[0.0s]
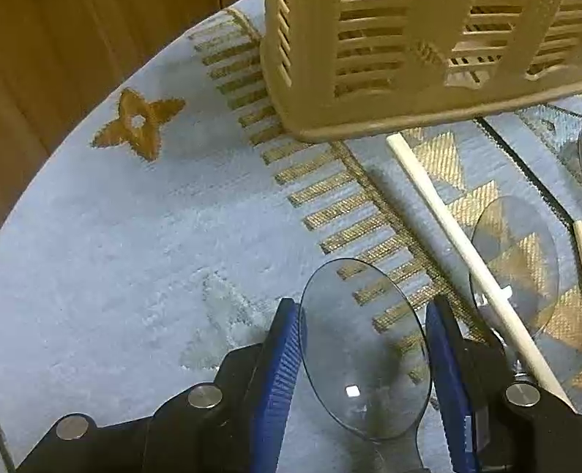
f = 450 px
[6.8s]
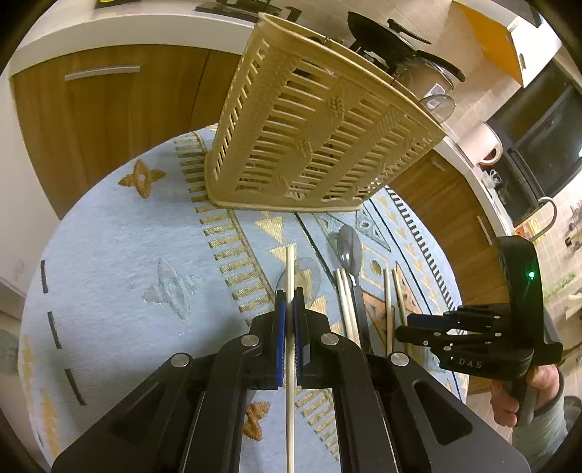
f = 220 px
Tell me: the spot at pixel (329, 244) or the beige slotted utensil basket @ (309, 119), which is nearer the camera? the beige slotted utensil basket @ (309, 119)
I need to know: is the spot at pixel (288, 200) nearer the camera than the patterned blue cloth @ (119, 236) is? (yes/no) no
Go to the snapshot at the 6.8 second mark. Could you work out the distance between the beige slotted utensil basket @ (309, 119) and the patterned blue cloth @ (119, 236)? approx. 0.156 metres
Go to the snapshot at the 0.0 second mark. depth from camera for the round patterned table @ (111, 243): approx. 0.163 metres
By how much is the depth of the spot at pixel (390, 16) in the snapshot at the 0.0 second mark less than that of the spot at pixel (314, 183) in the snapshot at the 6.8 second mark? 0.060 metres
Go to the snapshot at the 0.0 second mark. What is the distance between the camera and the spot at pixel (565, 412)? approx. 0.065 metres
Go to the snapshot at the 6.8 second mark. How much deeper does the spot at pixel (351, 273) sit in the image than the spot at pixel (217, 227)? approx. 0.039 metres
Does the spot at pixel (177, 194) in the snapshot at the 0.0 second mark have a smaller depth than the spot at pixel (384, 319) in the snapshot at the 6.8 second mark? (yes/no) yes
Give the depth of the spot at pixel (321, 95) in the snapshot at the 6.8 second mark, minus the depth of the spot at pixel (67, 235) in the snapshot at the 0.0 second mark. -0.061 metres
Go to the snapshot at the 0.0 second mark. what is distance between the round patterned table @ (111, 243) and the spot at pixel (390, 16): approx. 0.128 metres
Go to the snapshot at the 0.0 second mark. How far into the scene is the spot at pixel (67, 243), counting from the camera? approx. 0.164 metres
